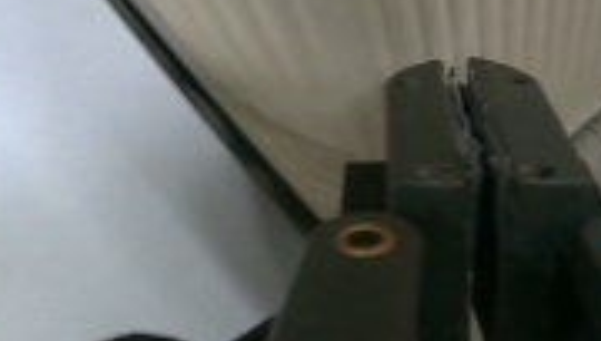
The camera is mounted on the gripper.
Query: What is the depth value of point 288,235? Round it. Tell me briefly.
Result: It's about 0.18 meters away.
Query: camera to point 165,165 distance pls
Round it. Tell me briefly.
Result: Looks like 0.20 meters.
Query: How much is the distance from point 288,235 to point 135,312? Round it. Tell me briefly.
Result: approx 0.04 meters
